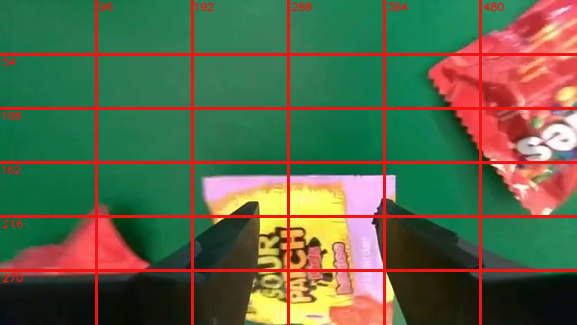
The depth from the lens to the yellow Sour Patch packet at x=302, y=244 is 12.7 centimeters.
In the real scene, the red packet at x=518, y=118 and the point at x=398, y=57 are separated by 5.3 centimeters, point to point.
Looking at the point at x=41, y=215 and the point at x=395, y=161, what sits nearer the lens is the point at x=395, y=161.
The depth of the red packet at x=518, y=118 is 11.5 centimeters.
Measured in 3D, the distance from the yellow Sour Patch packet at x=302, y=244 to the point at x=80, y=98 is 12.6 centimeters.
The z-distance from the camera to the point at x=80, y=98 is 13.9 centimeters.
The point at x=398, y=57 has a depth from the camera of 12.2 centimeters.
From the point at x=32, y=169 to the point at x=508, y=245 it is 22.9 centimeters.
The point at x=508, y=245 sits 12.6 centimeters from the camera.
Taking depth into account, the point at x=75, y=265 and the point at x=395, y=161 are 15.2 centimeters apart.
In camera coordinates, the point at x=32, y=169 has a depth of 14.7 centimeters.
